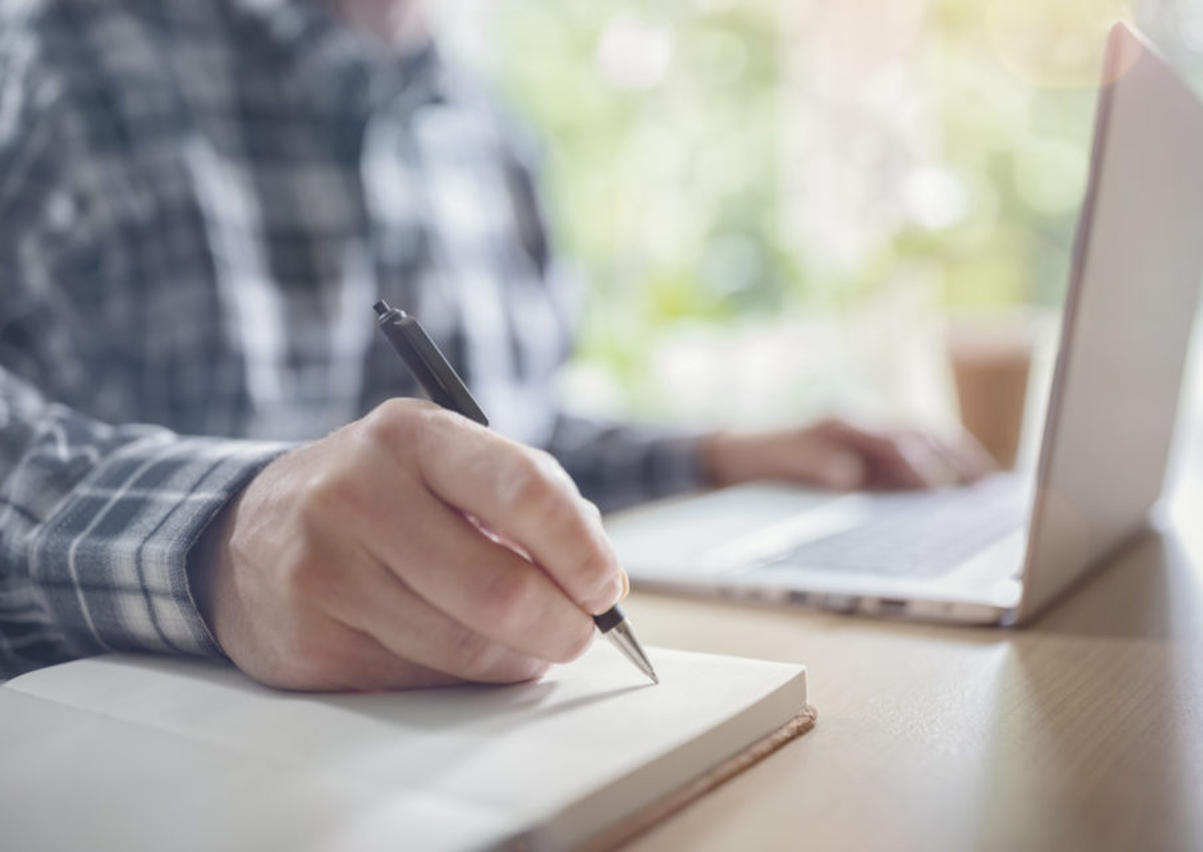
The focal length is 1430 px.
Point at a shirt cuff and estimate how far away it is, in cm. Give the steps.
Position in the image: (139, 542)
Endpoints: (67, 643), (213, 438)
Size in pixels = √((213 - 67)² + (643 - 438)²) = 252 px
True size ≈ 7.6 cm
Depth = focal length · true size / size in pixels = 1430 · 7.6 / 252 = 43.1 cm
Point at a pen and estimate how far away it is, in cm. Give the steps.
Position in the image: (469, 406)
Endpoints: (381, 300), (658, 680)
Size in pixels = √((658 - 381)² + (680 - 300)²) = 470 px
True size ≈ 13.6 cm
Depth = focal length · true size / size in pixels = 1430 · 13.6 / 470 = 41.4 cm
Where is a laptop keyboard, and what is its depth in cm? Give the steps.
Position in the image: (916, 533)
Endpoints: (759, 567), (1028, 506)
Size in pixels = √((1028 - 759)² + (567 - 506)²) = 276 px
True size ≈ 11.4 cm
Depth = focal length · true size / size in pixels = 1430 · 11.4 / 276 = 59.1 cm
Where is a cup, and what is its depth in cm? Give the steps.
Position in the image: (992, 378)
Endpoints: (985, 314), (1004, 469)
Size in pixels = √((1004 - 985)² + (469 - 314)²) = 156 px
True size ≈ 9.6 cm
Depth = focal length · true size / size in pixels = 1430 · 9.6 / 156 = 88.0 cm
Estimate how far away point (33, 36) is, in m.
0.68
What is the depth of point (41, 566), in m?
0.45
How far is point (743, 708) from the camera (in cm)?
37.1
